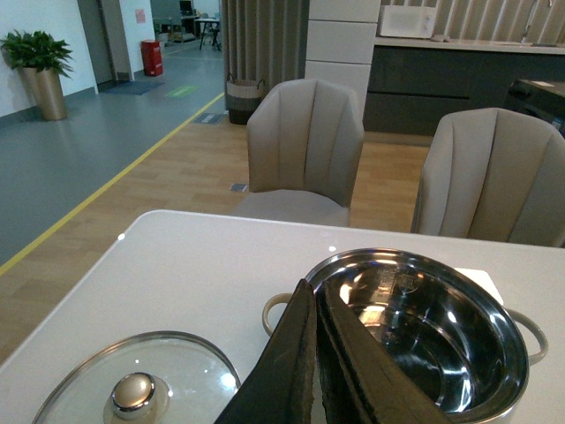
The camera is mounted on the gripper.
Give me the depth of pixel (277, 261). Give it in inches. Around 27.4 in.
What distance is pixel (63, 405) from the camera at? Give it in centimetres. Around 42.8 cm.
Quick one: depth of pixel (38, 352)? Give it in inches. Around 19.5 in.
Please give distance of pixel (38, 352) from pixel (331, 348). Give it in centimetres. Around 57.1 cm.
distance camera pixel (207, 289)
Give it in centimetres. Around 62.1 cm.
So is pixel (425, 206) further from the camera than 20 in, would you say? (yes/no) Yes.
